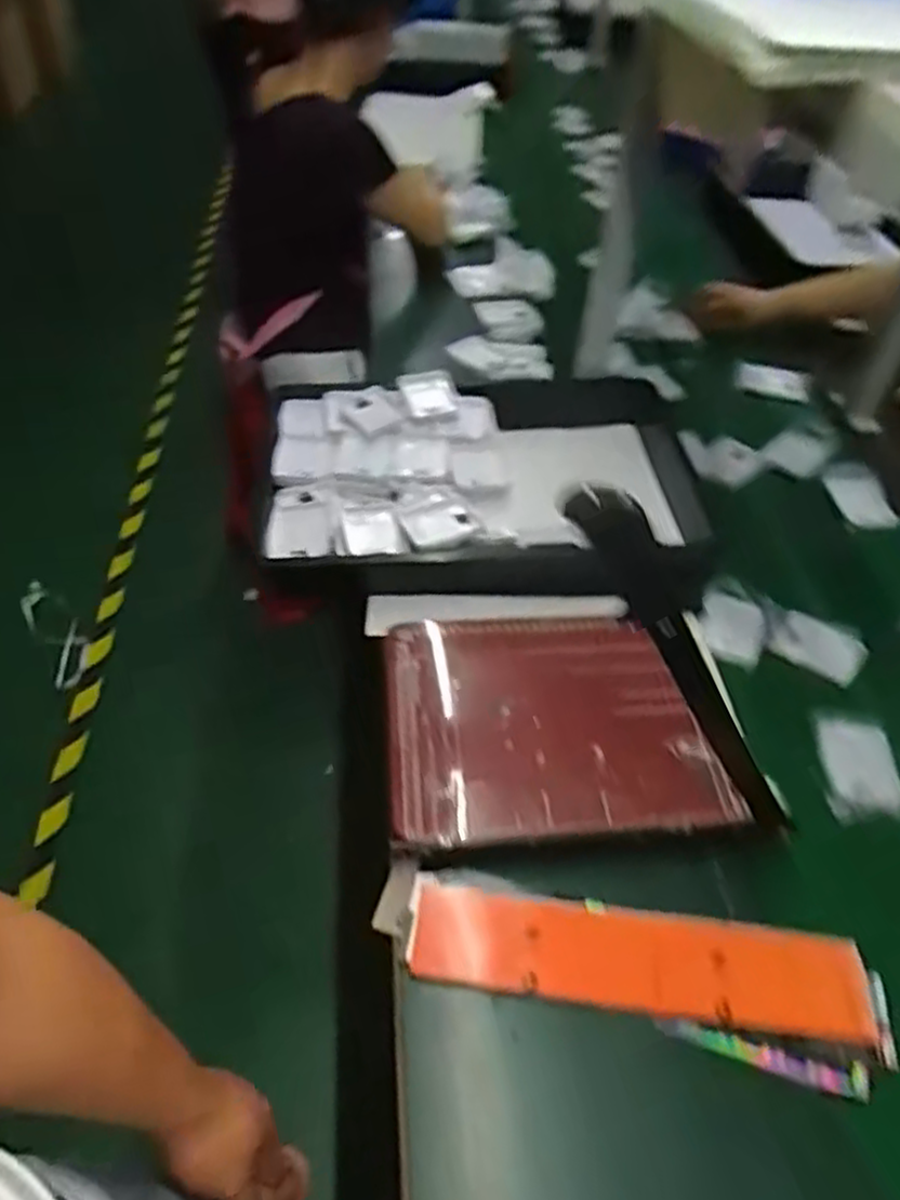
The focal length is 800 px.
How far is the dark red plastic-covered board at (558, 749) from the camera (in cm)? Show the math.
Opposite edges: (389, 818), (780, 802)
Physical size ≈ 39.1 cm
Size in pixels = √((780 - 389)² + (818 - 802)²) = 391 px
Depth = focal length × physical size / size in pixels = 800 × 39.1 / 391 = 80.0 cm
